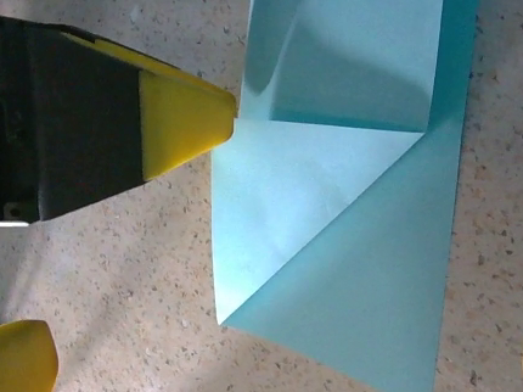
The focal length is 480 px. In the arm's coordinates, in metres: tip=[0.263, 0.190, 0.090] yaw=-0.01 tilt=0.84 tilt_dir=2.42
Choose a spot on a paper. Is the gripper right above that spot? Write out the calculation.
Paper: at (335, 175)
Where the gripper would land: (449, 281)
Error right in the picture ≈ -0.041 m
Error up in the picture ≈ 0.036 m
Picture right, in the arm's axes = (cos(yaw), sin(yaw)) = (cos(-0.01), sin(-0.01)) = (1.000, -0.010)
Picture up, in the arm's axes = (-sin(yaw), cos(yaw)) = (0.010, 1.000)
Move = error right × picture right + error up × picture up = -0.041 × (1.000, -0.010) + 0.036 × (0.010, 1.000) = (-0.041, 0.036) m
New position = tip + move = (0.263, 0.190) + (-0.041, 0.036) = (0.222, 0.226) m
Length of the move = √((-0.041)² + 0.036²) = 0.055 m
Lined up (within 0.02 m)? 0.055 ≥ 0.02, so no
